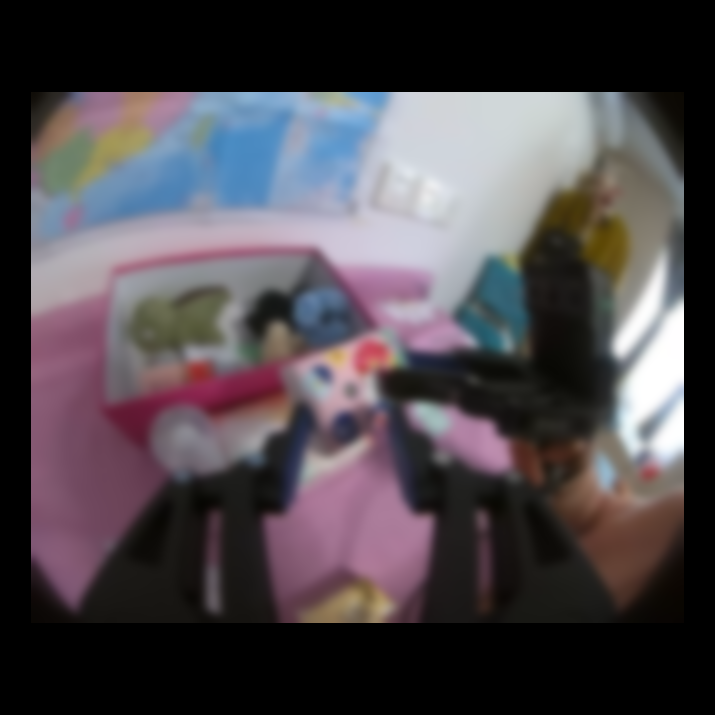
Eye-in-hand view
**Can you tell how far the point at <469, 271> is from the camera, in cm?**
The estimated depth of the point at <469, 271> from the camera is 71.8 cm.

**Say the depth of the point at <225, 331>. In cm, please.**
From the lens, the point at <225, 331> is about 29.0 cm away.

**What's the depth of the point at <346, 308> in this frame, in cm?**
The point at <346, 308> is at a depth of 30.1 cm.

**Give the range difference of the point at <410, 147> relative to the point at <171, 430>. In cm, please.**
Depth-wise, the point at <410, 147> exceeds the point at <171, 430> by 19.0 cm.

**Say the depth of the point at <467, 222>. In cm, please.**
The point at <467, 222> has a depth from the camera of 52.2 cm.

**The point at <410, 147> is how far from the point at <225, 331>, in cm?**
The straight-line distance between the point at <225, 331> and the point at <410, 147> is 39.7 cm.

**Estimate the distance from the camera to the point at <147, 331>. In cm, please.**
The distance from the camera to the point at <147, 331> is 20.0 cm.

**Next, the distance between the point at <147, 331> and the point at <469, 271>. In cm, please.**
Measured in 3D, the distance from the point at <147, 331> to the point at <469, 271> is 82.8 cm.

